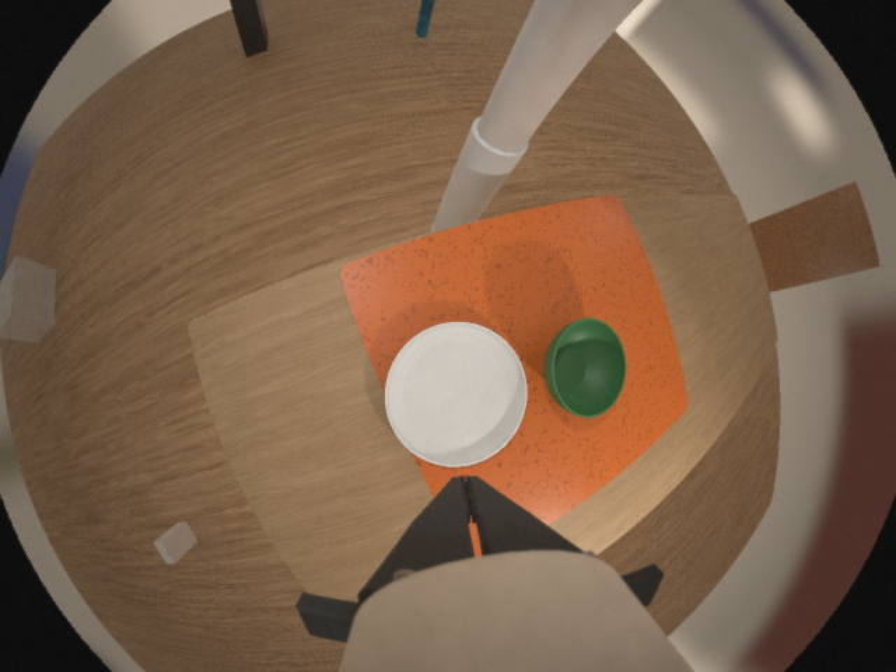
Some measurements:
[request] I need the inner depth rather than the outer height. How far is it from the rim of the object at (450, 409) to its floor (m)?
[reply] 0.011
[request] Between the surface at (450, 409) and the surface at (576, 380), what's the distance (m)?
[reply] 0.173
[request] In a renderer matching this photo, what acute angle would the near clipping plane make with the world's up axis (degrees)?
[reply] 77
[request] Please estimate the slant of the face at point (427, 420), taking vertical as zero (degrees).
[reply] 90
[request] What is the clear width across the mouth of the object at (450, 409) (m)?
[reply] 0.158
